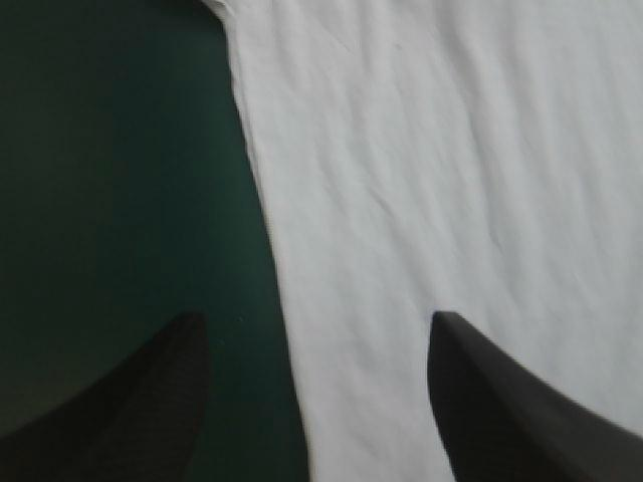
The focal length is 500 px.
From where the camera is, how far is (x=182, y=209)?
25.0 cm

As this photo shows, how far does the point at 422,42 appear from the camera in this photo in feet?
0.896

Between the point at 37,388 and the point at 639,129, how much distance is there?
32.9 centimetres

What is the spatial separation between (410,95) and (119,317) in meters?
0.183

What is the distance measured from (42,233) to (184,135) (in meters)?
0.083

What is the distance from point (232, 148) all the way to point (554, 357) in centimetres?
18.8

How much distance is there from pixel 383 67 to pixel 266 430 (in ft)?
0.624

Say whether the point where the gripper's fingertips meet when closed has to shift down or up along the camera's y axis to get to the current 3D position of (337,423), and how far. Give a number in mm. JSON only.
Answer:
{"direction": "down", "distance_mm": 59}

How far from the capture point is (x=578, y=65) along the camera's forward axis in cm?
28.3

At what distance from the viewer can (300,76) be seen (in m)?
0.272

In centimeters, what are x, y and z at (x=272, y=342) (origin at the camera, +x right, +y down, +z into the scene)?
(-2.1, 6.0, 23.4)

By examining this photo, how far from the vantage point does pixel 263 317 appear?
23.7 cm

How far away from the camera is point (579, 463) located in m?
0.062

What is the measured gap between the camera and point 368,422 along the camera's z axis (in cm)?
22.0

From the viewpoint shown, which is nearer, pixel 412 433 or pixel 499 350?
pixel 499 350

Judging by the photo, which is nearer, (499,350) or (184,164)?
(499,350)

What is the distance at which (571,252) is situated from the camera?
25.2 centimetres

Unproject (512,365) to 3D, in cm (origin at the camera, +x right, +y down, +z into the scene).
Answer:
(3.6, 2.7, 9.1)

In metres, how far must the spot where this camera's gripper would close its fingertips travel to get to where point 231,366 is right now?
0.124

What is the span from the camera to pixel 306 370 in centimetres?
22.8

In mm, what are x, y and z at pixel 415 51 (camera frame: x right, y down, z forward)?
(53, -90, 271)

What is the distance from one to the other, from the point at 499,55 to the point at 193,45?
170 millimetres

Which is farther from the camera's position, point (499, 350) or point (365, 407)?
point (365, 407)

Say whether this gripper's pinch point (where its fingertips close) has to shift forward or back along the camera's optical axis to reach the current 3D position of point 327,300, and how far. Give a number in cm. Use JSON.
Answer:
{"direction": "forward", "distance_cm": 11.7}

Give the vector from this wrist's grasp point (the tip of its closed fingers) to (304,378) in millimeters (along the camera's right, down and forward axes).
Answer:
(-7, 43, 108)
